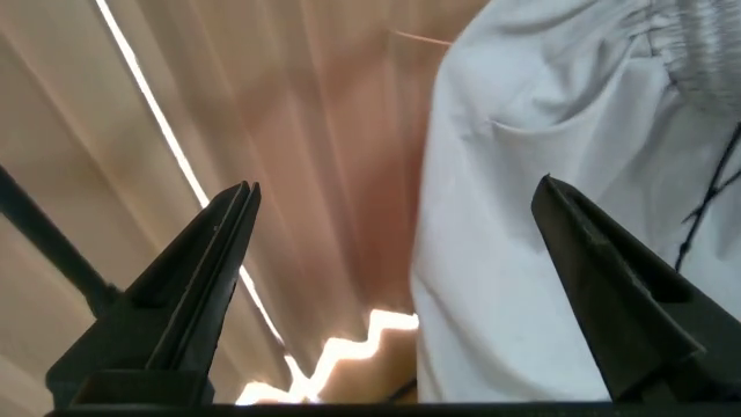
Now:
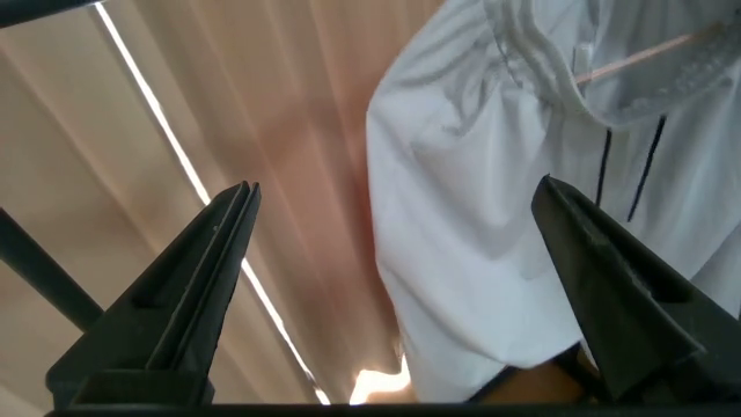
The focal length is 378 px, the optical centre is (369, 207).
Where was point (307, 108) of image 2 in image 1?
[287, 73]
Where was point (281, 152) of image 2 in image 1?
[259, 116]
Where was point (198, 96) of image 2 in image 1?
[176, 52]
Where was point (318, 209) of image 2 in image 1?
[294, 176]
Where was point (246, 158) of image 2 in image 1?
[223, 119]
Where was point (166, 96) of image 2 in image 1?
[142, 49]
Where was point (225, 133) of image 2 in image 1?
[202, 93]
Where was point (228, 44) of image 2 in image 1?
[209, 1]
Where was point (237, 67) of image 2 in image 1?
[217, 26]
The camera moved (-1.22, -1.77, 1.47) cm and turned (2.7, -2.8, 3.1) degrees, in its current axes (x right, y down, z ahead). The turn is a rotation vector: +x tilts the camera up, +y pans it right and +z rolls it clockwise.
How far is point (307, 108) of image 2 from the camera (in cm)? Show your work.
Match in image 1: (287, 73)
Lens distortion: small
Corrected for the turn = (287, 73) rotated by (-2.7, 2.8, -3.1) degrees = (301, 98)
Parallax in y = 98 - 108 = -10 px
Pixels from centre = 98 - 207 = -109 px
Depth = (focal length × move down - pixels from centre × move ahead) / parallax = (378 × (-1.77) - (-109) × 1.47) / (-10) = (-669.06 - (-160.23)) / (-10) = -508.83 / (-10) = 50.9 cm
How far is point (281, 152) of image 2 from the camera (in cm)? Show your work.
Match in image 1: (259, 116)
Lens distortion: small
Corrected for the turn = (259, 116) rotated by (-2.7, 2.8, -3.1) degrees = (276, 141)
Parallax in y = 141 - 152 = -11 px
Pixels from centre = 141 - 207 = -66 px
Depth = (focal length × move down - pixels from centre × move ahead) / parallax = (378 × (-1.77) - (-66) × 1.47) / (-11) = (-669.06 - (-97.02)) / (-11) = -572.04 / (-11) = 52.0 cm
